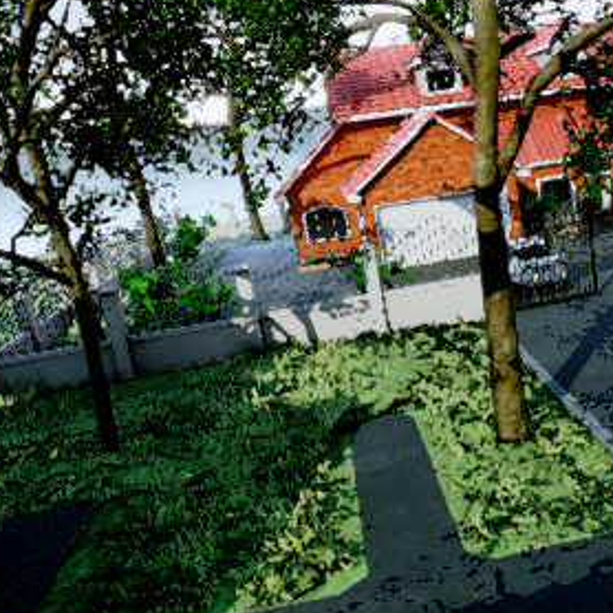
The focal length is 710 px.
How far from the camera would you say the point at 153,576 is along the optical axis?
384 inches

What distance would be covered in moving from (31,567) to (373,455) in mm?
5108

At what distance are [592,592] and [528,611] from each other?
78cm

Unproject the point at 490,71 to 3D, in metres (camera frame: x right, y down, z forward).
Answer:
(2.82, -3.59, 10.33)

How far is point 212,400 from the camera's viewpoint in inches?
608

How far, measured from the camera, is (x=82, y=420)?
16.9m

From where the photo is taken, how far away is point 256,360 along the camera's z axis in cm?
1890

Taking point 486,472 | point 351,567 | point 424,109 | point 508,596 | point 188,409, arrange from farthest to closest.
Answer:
point 424,109, point 188,409, point 486,472, point 351,567, point 508,596

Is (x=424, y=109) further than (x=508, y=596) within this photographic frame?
Yes

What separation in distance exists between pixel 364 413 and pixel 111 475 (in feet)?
15.2

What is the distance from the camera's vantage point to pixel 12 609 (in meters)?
10.00

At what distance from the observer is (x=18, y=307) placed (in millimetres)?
22861

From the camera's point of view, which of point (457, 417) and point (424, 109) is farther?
point (424, 109)

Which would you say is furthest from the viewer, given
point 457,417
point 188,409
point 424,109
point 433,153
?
point 424,109

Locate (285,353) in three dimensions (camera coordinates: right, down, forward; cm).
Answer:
(-38, 118, 1834)

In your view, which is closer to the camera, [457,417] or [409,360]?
[457,417]

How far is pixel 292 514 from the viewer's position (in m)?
10.8

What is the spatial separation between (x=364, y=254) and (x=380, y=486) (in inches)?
352

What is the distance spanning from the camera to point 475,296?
19.3 metres

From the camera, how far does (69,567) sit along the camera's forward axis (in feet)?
35.2

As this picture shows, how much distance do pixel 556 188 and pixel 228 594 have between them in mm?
33501

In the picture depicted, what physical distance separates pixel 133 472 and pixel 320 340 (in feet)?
21.8

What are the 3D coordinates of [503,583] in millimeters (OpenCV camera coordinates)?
(2333, 3251, 8077)
